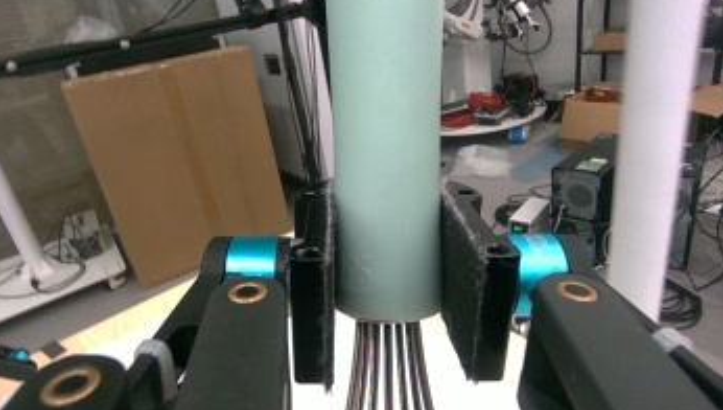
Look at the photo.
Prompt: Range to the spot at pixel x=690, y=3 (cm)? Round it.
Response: The camera is 14 cm from the spot at pixel x=690, y=3.

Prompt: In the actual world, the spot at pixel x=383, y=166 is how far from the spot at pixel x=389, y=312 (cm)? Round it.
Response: Roughly 3 cm in a straight line.

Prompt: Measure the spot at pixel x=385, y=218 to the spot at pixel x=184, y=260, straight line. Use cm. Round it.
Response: The distance is about 209 cm.

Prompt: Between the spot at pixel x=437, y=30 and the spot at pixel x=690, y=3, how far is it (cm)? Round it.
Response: My estimate is 9 cm.

